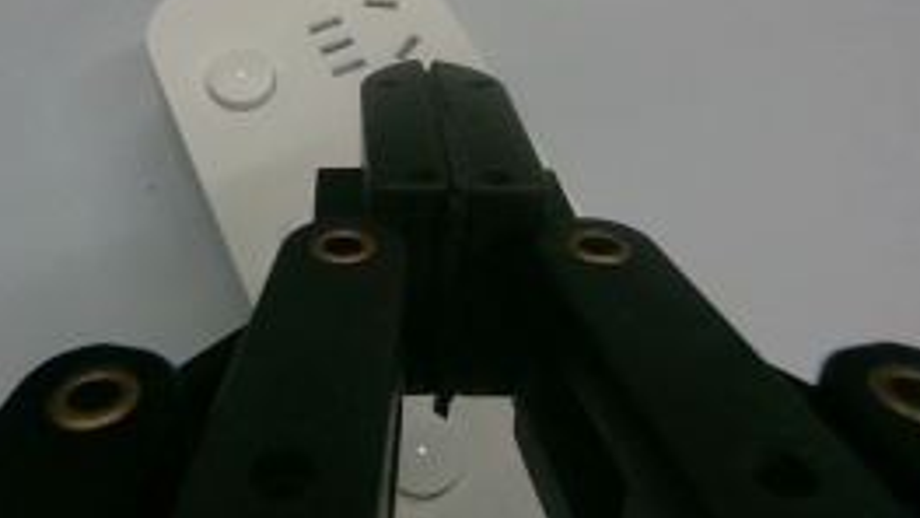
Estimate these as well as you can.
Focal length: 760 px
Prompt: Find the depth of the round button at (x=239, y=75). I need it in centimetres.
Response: 16.6 cm

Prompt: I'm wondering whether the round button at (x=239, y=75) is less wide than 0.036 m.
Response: Yes

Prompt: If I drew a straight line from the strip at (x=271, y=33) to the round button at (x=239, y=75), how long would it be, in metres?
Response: 0.015 m

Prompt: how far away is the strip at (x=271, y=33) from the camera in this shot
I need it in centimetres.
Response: 17.5 cm

